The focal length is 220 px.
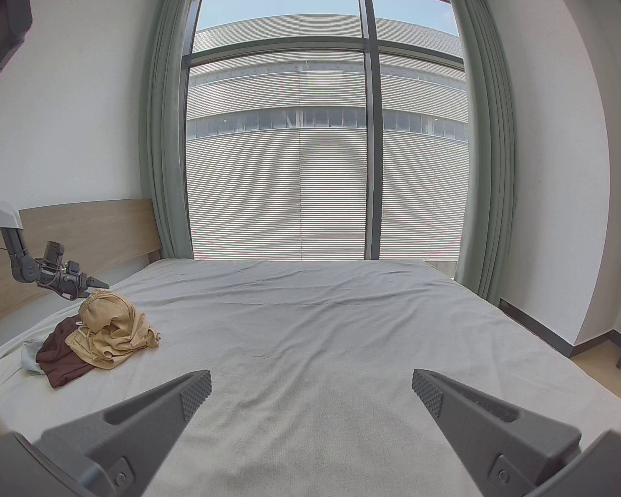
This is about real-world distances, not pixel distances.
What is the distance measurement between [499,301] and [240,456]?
80.06 inches

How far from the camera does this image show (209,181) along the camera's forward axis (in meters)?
1.522

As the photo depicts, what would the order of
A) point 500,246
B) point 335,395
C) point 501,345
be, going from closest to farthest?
point 335,395
point 501,345
point 500,246

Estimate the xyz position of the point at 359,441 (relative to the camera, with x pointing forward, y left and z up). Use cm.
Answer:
(27.4, -8.3, -32.2)

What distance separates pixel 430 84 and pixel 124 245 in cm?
244.9

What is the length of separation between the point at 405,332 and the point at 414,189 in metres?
1.167

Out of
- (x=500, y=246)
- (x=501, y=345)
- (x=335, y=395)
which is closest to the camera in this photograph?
(x=335, y=395)

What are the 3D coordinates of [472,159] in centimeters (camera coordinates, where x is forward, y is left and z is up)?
(125.5, -114.6, 65.3)

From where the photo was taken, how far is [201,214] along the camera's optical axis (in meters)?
1.563

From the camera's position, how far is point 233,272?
119.7 centimetres

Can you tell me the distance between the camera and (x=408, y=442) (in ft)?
0.841

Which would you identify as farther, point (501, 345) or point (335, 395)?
point (501, 345)

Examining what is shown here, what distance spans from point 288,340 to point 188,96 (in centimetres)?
193.5

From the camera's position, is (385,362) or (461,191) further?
(461,191)

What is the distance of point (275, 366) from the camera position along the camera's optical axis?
47.5 cm

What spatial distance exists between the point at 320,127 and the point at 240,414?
1.657m

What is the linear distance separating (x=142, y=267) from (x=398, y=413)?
5.542ft

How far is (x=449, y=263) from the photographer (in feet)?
4.950

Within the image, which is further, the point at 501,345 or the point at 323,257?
the point at 323,257

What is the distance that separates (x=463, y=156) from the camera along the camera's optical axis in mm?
1368

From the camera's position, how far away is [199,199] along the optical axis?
5.069ft

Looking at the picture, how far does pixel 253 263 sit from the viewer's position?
1408 millimetres

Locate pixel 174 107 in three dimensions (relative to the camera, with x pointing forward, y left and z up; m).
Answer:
(1.247, 0.971, 1.034)
